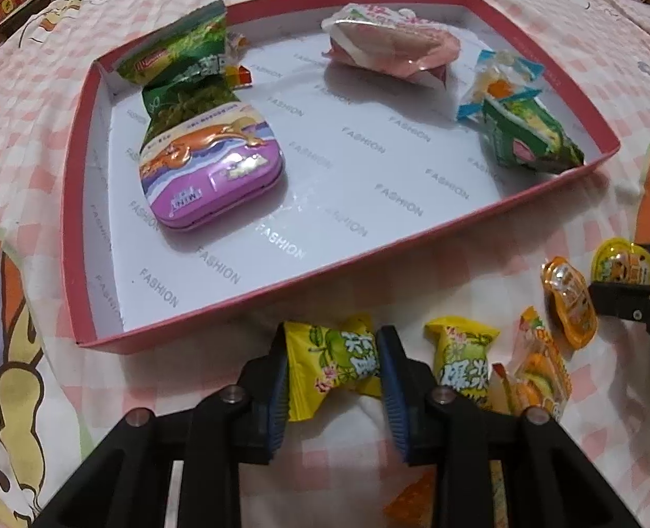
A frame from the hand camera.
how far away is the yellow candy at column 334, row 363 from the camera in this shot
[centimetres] About 9.7 centimetres.
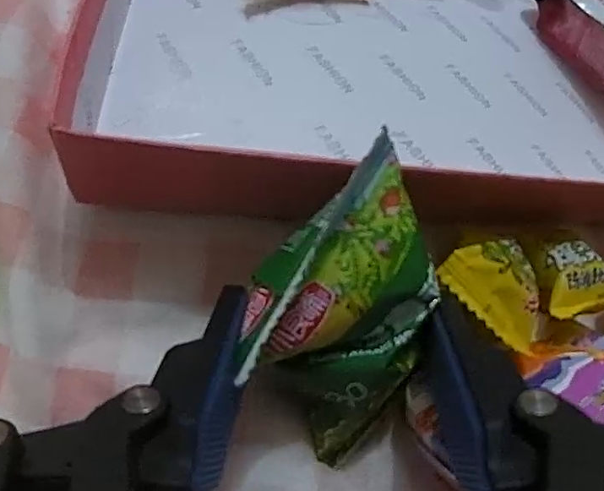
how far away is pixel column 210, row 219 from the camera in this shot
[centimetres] About 14.2 centimetres.
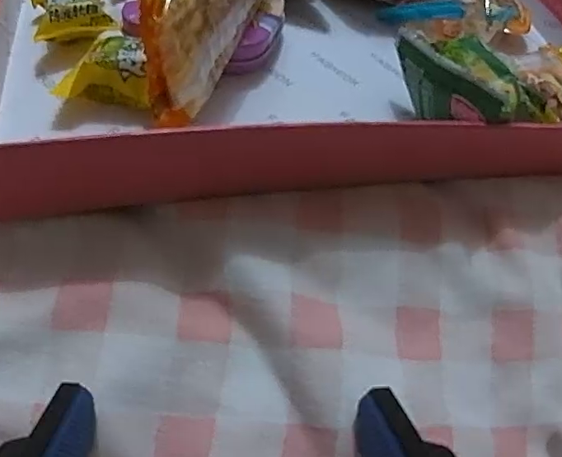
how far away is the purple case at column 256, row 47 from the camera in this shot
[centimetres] About 17.1 centimetres.
